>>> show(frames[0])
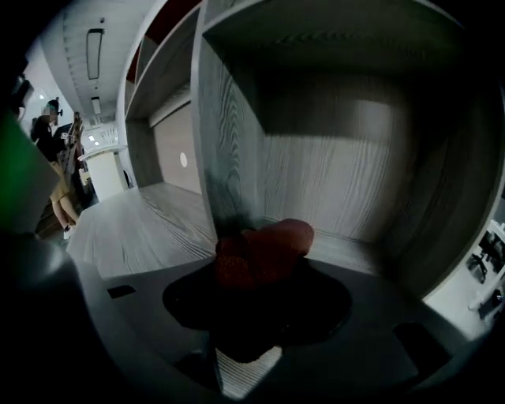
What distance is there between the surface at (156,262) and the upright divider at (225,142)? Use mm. 208
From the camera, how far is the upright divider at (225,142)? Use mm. 123
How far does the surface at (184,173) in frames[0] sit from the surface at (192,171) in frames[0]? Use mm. 64
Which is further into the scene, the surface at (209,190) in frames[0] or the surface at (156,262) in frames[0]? surface at (156,262) in frames[0]
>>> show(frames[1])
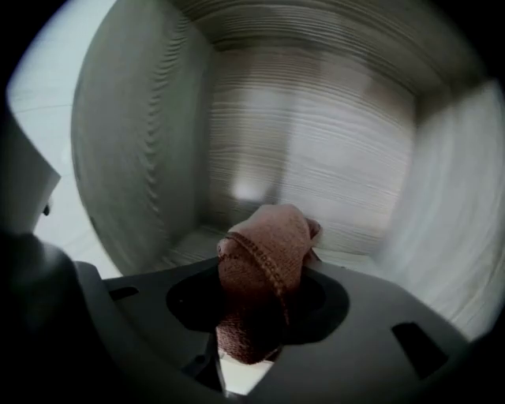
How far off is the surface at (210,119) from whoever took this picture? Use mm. 129
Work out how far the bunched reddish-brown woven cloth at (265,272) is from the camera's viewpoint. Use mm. 66
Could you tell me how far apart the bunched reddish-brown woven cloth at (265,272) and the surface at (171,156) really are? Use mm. 135
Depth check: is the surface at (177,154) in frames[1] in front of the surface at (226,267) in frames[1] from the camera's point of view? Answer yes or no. no
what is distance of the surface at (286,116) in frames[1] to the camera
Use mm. 109
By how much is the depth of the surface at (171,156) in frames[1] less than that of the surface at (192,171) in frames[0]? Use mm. 249
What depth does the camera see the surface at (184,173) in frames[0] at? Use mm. 390
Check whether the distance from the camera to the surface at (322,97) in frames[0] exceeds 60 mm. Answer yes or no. yes
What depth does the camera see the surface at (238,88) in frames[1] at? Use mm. 109
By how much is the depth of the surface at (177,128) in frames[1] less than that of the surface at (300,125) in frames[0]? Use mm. 57
